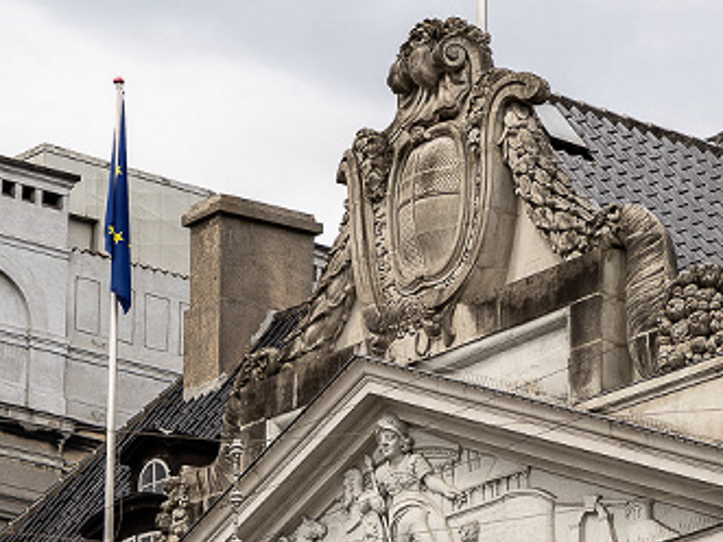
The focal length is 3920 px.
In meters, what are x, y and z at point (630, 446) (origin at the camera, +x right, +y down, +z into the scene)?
(2.38, 1.56, 34.63)

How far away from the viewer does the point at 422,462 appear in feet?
122

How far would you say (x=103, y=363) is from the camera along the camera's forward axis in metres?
57.3

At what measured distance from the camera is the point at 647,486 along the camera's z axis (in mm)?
34715

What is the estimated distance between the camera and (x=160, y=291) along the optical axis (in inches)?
2317

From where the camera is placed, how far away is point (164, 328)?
58.5 metres

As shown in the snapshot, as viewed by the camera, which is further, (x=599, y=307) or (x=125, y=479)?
(x=125, y=479)

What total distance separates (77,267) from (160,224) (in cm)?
590

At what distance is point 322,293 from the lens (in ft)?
131

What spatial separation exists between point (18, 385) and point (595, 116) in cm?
1679

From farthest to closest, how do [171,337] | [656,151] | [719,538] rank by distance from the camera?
1. [171,337]
2. [656,151]
3. [719,538]

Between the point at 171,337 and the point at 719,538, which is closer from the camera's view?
the point at 719,538

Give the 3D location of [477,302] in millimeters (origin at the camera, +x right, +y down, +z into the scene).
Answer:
(1115, 305, 37712)

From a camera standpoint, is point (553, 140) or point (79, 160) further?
point (79, 160)

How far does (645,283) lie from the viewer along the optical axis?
36174mm

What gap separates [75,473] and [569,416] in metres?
17.3

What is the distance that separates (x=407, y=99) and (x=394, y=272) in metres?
1.79

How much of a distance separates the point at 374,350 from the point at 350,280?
122 centimetres

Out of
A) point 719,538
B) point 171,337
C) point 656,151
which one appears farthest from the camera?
point 171,337

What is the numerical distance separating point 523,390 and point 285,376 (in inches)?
158

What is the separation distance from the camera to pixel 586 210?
37.0m

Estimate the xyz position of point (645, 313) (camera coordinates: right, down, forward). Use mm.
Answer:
(2610, 391, 35983)

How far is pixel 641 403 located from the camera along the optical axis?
1390 inches
